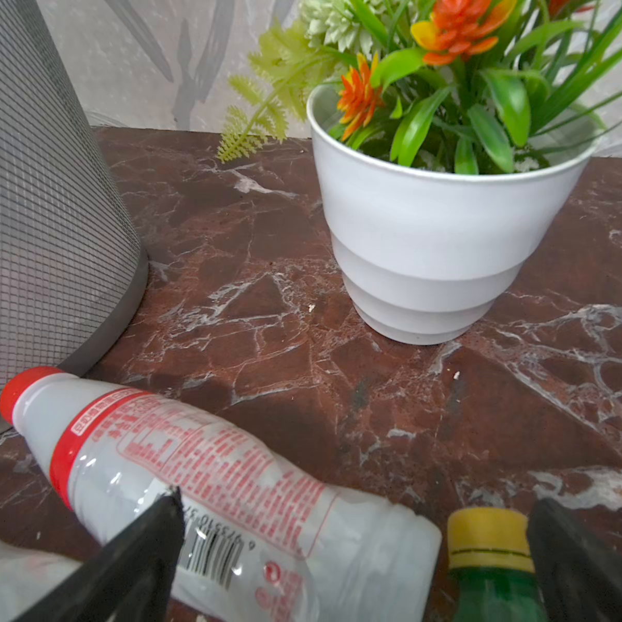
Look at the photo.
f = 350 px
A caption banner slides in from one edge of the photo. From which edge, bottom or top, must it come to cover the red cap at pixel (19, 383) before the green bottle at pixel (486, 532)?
Top.
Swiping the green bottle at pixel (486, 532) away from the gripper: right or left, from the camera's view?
Right.
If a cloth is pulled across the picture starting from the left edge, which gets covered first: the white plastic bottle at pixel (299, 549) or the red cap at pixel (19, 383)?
The red cap.
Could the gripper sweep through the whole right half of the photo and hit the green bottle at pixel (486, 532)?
Yes.
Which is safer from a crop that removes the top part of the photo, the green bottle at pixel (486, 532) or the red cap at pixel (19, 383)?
The green bottle.
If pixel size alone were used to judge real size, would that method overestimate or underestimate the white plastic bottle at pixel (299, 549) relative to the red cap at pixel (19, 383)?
Overestimate.
